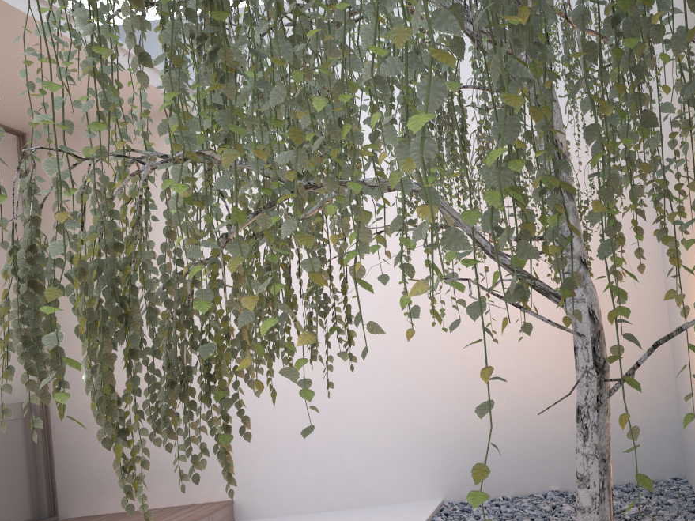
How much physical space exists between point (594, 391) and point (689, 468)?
235cm

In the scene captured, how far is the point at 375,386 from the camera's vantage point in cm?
419

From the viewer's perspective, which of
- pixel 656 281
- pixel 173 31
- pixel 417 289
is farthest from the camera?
pixel 656 281

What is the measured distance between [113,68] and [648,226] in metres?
3.09

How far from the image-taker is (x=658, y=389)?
3.60 m

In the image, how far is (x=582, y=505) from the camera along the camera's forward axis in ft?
4.95

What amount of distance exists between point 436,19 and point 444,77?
1.92 m

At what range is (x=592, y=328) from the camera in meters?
1.54

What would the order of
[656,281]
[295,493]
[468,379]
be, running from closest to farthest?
1. [656,281]
2. [468,379]
3. [295,493]

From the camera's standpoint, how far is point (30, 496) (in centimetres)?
464

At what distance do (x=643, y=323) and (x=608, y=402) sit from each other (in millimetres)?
2397

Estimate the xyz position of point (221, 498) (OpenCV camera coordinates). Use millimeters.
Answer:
(-742, 1487, 4441)

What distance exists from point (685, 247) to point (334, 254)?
3173 millimetres

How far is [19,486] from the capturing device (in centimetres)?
458

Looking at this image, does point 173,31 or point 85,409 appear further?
point 85,409

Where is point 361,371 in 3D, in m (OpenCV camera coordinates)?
(0.09, 0.68, 4.23)

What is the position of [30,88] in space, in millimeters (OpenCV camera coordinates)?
(-612, -335, 1628)

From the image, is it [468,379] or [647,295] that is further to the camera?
[468,379]

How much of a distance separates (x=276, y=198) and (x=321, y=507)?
317cm

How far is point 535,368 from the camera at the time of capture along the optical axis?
387cm

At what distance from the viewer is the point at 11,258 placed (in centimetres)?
158

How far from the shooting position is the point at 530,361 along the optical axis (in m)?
3.88

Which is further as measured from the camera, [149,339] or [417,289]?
[149,339]
